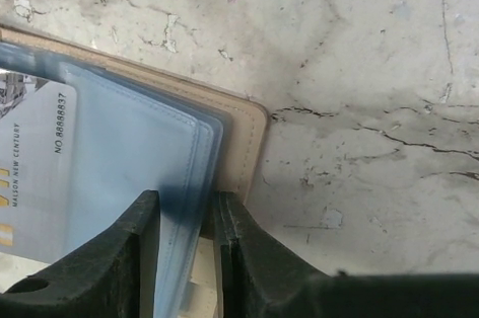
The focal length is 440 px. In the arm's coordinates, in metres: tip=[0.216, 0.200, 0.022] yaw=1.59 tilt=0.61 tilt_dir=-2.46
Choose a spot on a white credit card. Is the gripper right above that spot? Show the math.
White credit card: pixel (6, 111)
Spot straight below the gripper: (188, 199)
Gap right in the picture: about -0.069 m
Gap up in the picture: about 0.024 m
Picture right, in the arm's axes = (cos(yaw), sin(yaw)) = (cos(1.59), sin(1.59)) = (-0.019, 1.000)
Picture up, in the arm's axes = (-sin(yaw), cos(yaw)) = (-1.000, -0.019)
Move = gap right * picture right + gap up * picture up = -0.069 * (-0.019, 1.000) + 0.024 * (-1.000, -0.019) = (-0.023, -0.069) m
New position = tip + move = (0.216, 0.200) + (-0.023, -0.069) = (0.193, 0.131) m
Distance to move = sqrt((-0.023)^2 + (-0.069)^2) = 0.073 m
Lined up (within 0.02 m)? 0.073 >= 0.02, so no
